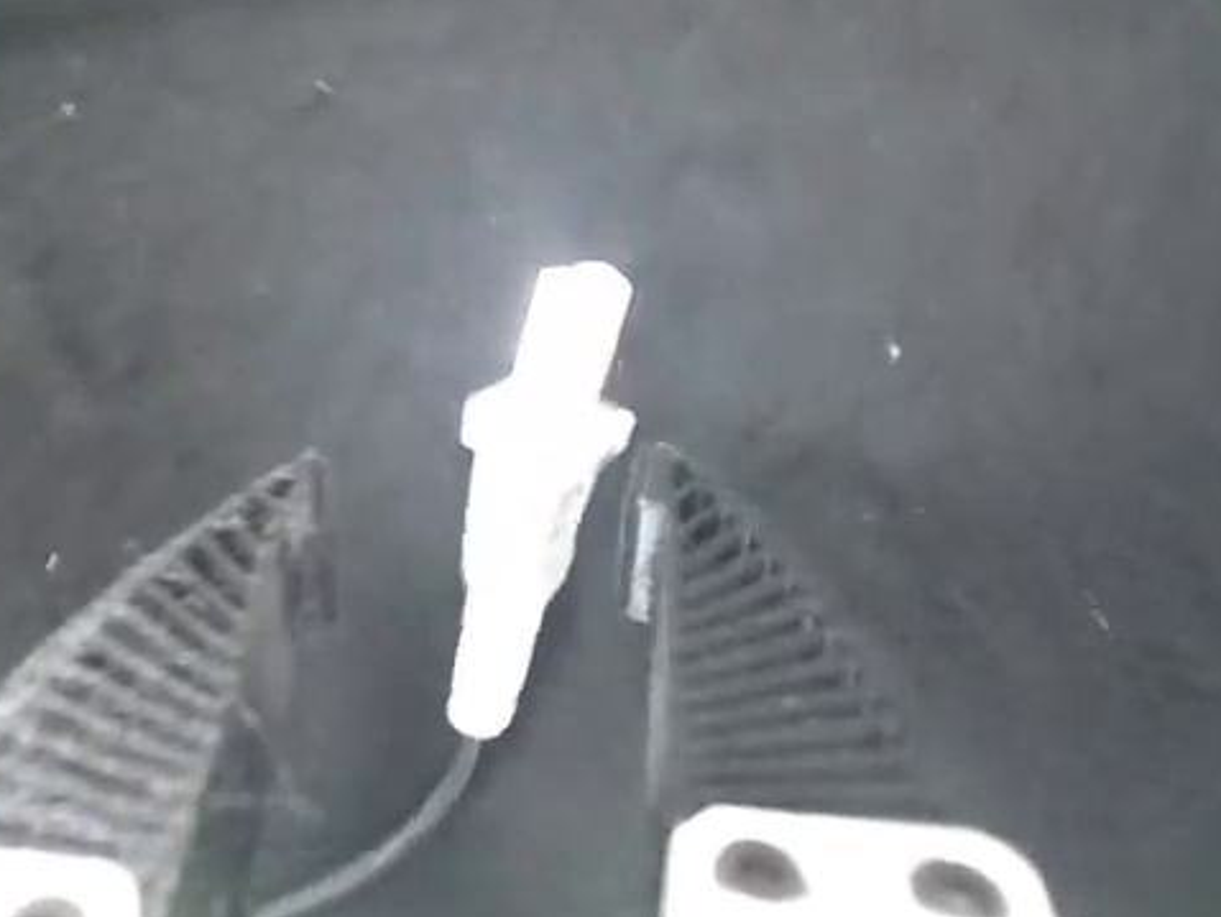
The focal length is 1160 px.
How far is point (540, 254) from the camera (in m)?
0.137
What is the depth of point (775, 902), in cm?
7.4
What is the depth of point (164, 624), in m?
0.098
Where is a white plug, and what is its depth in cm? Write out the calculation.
Location: (522, 540)
Endpoints: (460, 627), (612, 267)
Apparent span = √((612 − 460)² + (627 − 267)²) = 391 px
Actual span ≈ 4.6 cm
Depth = focal length × actual span / apparent span = 1160 × 4.6 / 391 = 13.6 cm
